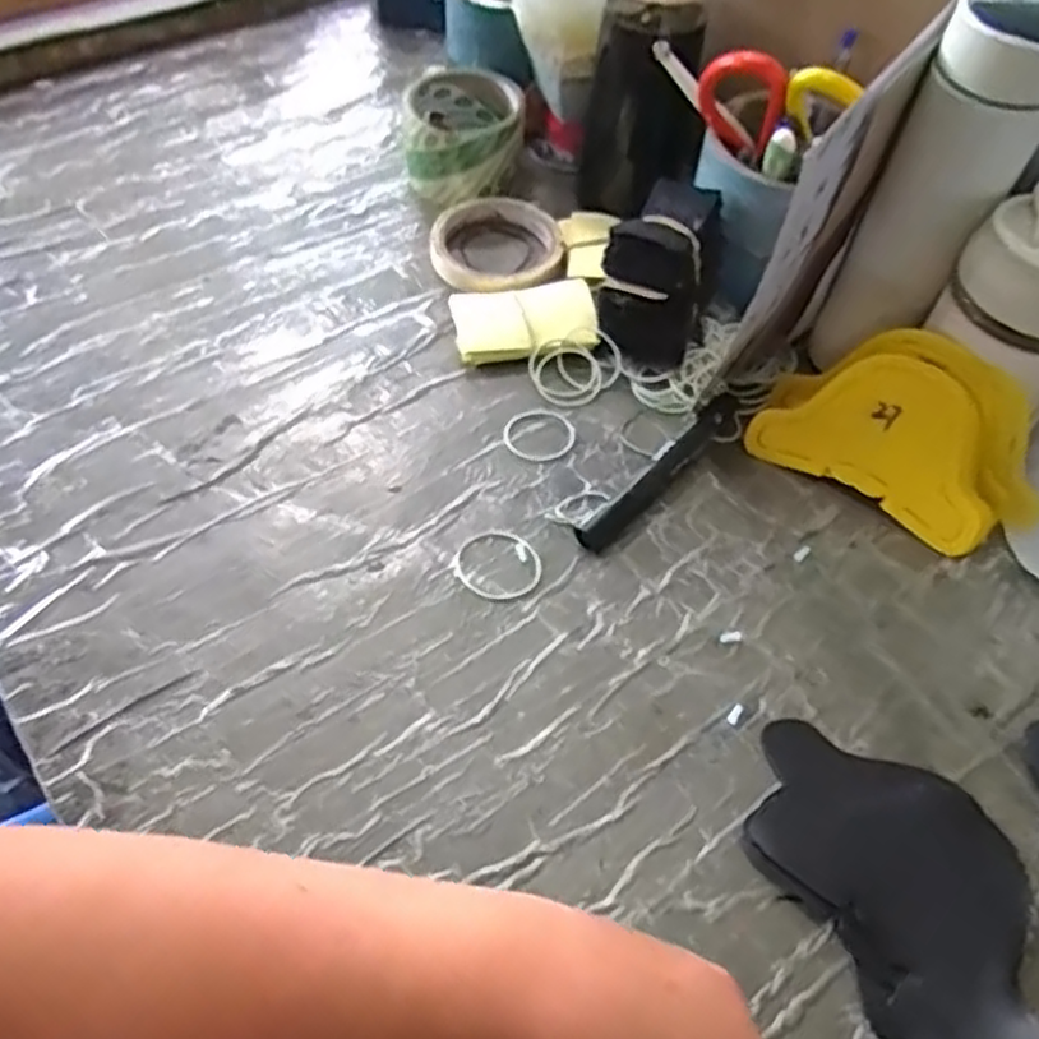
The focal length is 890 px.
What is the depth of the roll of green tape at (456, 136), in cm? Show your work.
Opposite edges: (444, 65), (444, 206)
Physical size ≈ 10.9 cm
Size in pixels = 206 - 65 = 141 px
Distance from the camera = focal length * physical size / size in pixels = 890 * 10.9 / 141 = 68.8 cm
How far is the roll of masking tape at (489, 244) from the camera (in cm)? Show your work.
Opposite edges: (429, 245), (564, 246)
Physical size ≈ 9.7 cm
Size in pixels = sqrt((564 - 429)^2 + (246 - 245)^2) = 135 px
Distance from the camera = focal length * physical size / size in pixels = 890 * 9.7 / 135 = 63.9 cm
